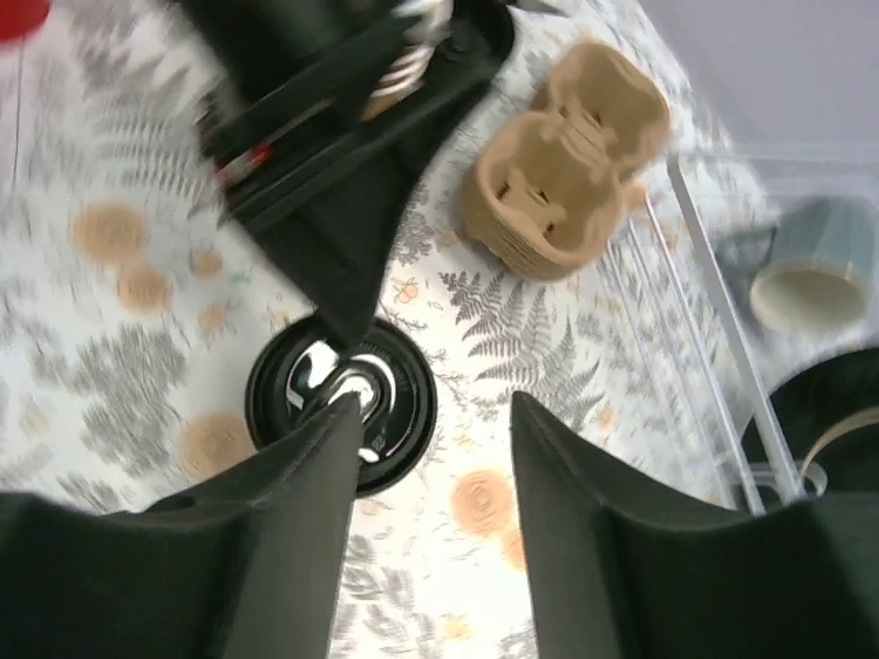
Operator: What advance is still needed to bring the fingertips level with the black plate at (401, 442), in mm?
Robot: about 40 mm
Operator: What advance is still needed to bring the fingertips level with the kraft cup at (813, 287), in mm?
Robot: about 229 mm
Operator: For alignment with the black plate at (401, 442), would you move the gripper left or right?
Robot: left
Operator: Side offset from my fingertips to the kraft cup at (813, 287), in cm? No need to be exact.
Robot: 30 cm right
